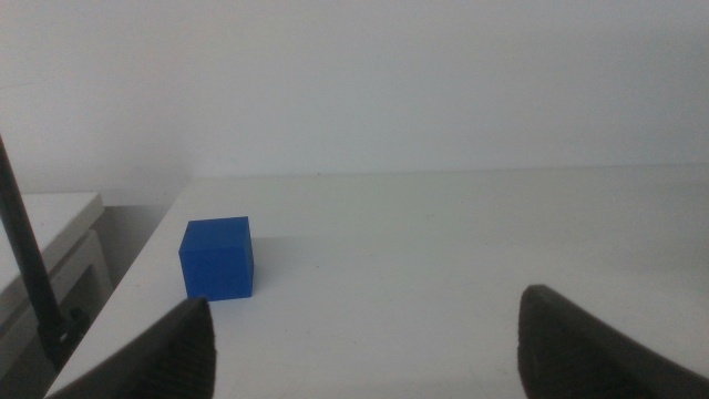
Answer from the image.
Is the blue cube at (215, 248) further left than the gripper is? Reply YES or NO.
YES
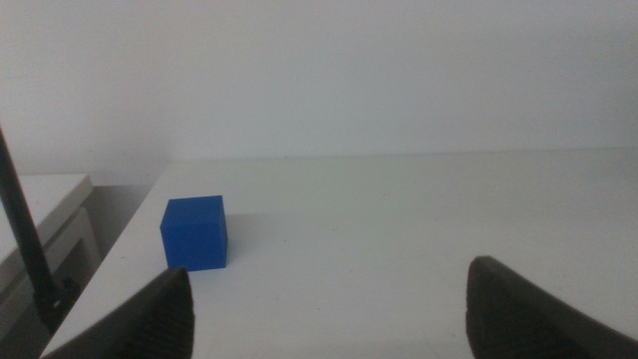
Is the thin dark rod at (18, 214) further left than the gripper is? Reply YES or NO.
YES
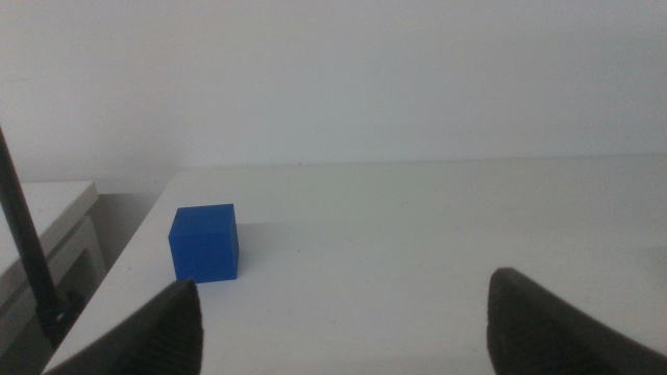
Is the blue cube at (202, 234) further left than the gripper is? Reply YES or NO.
YES
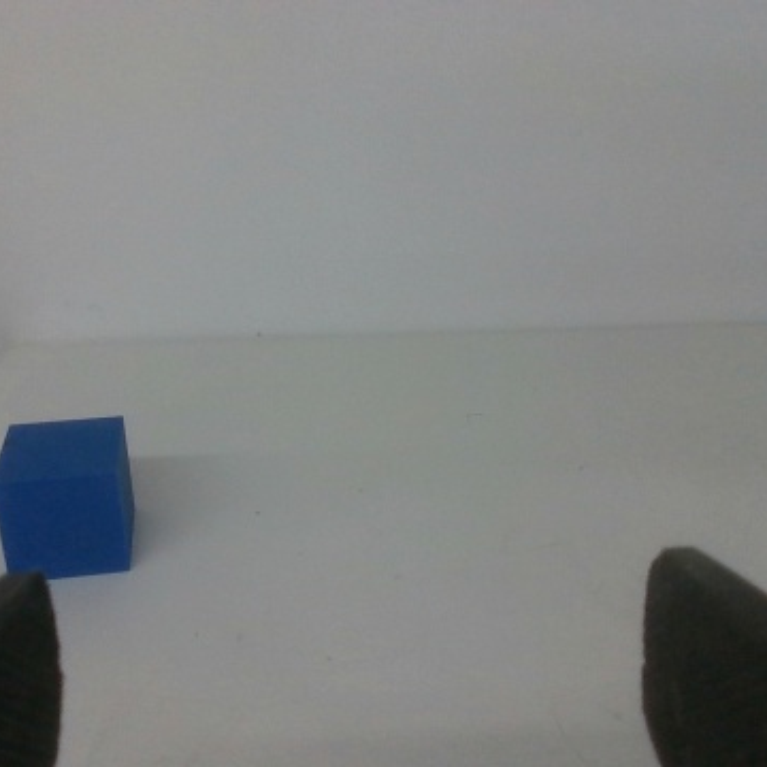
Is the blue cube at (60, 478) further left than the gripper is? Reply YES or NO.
YES
